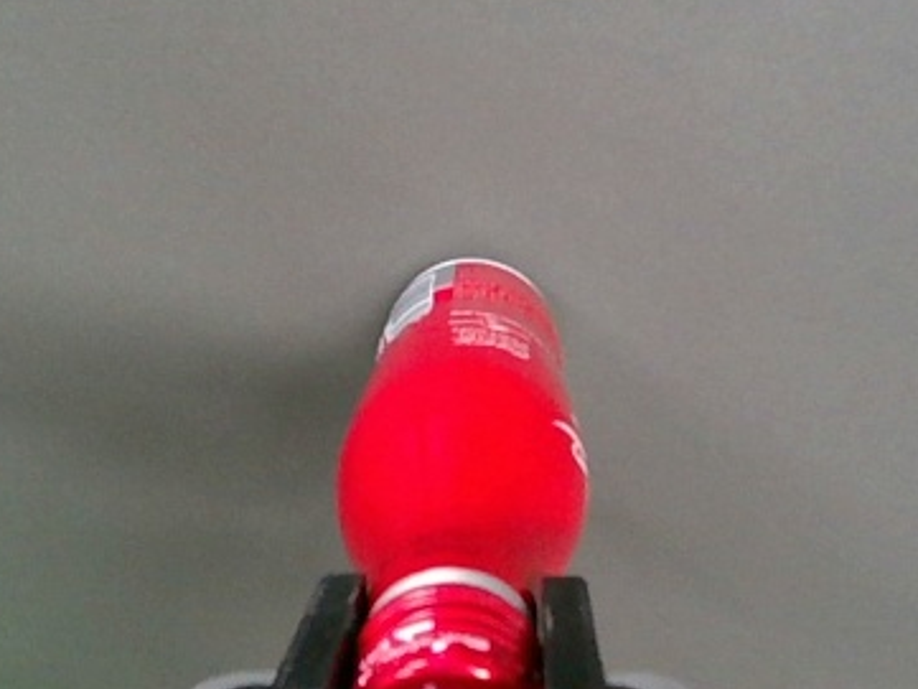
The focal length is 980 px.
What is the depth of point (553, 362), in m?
0.231
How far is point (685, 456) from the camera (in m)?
0.332
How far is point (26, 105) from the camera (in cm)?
29.3
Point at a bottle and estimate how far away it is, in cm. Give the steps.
Position in the image: (466, 458)
Edge pixels: (344, 540), (578, 540)
Size in pixels = 578 - 344 = 234 px
Physical size: about 4.1 cm
Depth = focal length * physical size / size in pixels = 980 * 4.1 / 234 = 17.2 cm
